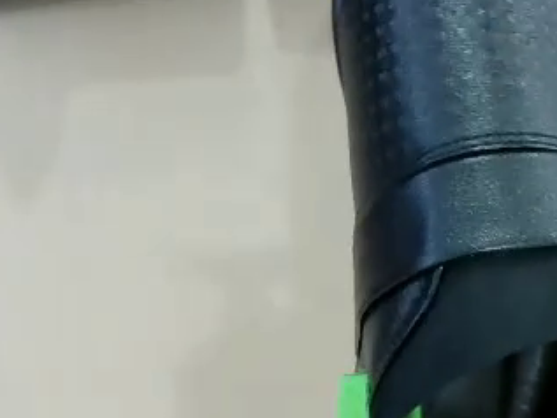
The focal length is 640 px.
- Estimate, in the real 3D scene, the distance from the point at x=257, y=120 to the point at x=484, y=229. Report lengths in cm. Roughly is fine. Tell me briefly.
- Going straight from the point at x=257, y=120 to the point at x=484, y=229 covers 36 centimetres.
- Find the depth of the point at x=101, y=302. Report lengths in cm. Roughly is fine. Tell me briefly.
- Relative to the camera, the point at x=101, y=302 sits at a depth of 44 centimetres.
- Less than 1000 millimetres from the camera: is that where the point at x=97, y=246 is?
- yes
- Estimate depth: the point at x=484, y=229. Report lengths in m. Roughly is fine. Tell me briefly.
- Looking through the camera, the point at x=484, y=229 is about 0.11 metres away.
